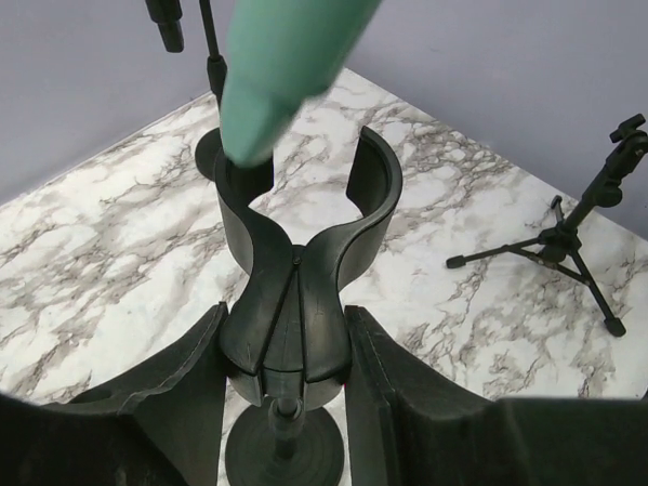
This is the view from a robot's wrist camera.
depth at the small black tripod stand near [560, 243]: 46 centimeters.
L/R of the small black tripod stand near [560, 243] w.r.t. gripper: Right.
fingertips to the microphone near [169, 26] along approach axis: 37 centimeters.
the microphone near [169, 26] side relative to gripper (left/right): Left.
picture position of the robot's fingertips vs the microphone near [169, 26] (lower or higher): Lower.
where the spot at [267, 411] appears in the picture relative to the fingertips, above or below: Below.
